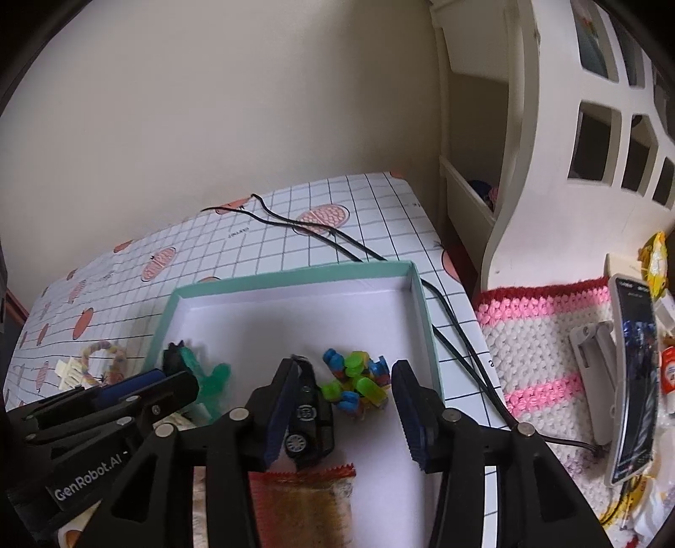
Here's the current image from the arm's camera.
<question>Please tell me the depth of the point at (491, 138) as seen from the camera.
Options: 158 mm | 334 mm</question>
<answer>334 mm</answer>
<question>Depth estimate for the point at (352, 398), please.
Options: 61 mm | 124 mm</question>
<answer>124 mm</answer>
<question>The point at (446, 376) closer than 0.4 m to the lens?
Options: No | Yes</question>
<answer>Yes</answer>
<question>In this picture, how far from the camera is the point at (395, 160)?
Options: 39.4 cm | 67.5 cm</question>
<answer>39.4 cm</answer>
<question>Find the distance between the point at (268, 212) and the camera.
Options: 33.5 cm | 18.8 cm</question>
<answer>33.5 cm</answer>
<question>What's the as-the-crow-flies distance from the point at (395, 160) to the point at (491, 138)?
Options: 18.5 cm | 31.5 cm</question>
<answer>18.5 cm</answer>
